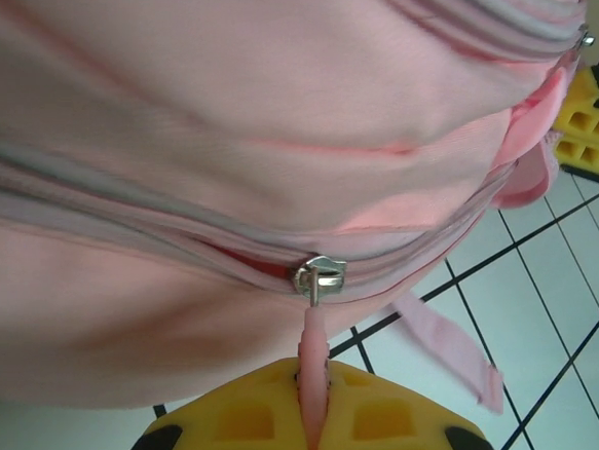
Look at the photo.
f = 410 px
- further back: point column 367, row 420 or point column 578, row 266: point column 578, row 266
- camera depth of point column 457, row 407: 227 millimeters
- which nearer point column 588, row 155 or point column 296, row 420: point column 296, row 420
- point column 438, row 430 depth estimate: 62 millimeters
- point column 457, row 407 / point column 163, row 418 distance: 210 millimeters
